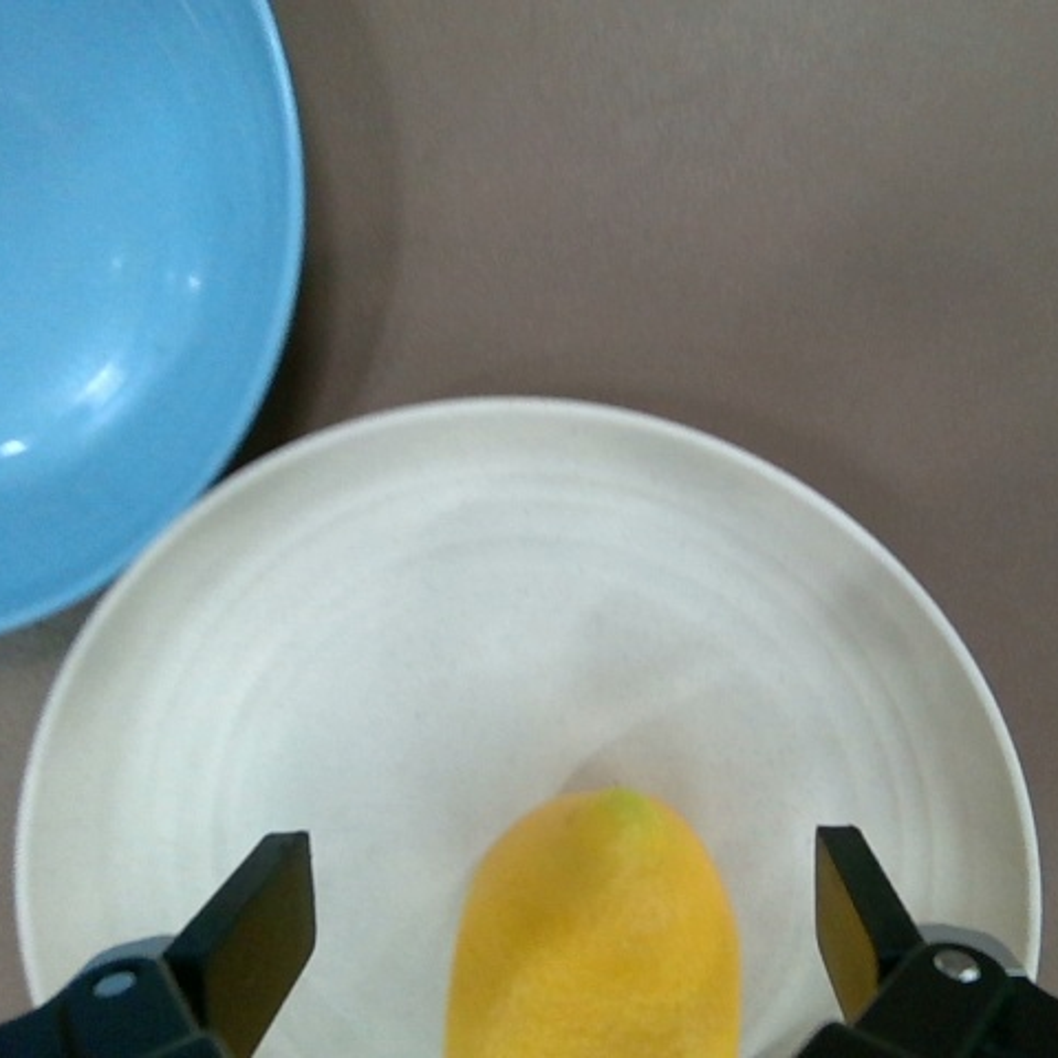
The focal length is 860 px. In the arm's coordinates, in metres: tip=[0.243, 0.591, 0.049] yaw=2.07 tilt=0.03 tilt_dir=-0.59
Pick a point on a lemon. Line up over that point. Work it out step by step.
Lemon: pixel (598, 935)
Where the gripper would land: (565, 835)
Offset right in the picture ~ 0.007 m
Offset up in the picture ~ -0.014 m
Picture right, in the arm's axes = (cos(yaw), sin(yaw)) = (cos(2.07), sin(2.07)) = (-0.479, 0.878)
Picture up, in the arm's axes = (-sin(yaw), cos(yaw)) = (-0.878, -0.479)
Move = offset right * picture right + offset up * picture up = 0.007 * (-0.479, 0.878) + (-0.014) * (-0.878, -0.479) = (0.009, 0.013) m
Goal = tip + move = (0.243, 0.591) + (0.009, 0.013) = (0.252, 0.604) m
Length of the move = sqrt(0.009**2 + 0.013**2) = 0.016 m
Lined up to begin with (within 0.02 m)? 0.016 < 0.02, so yes
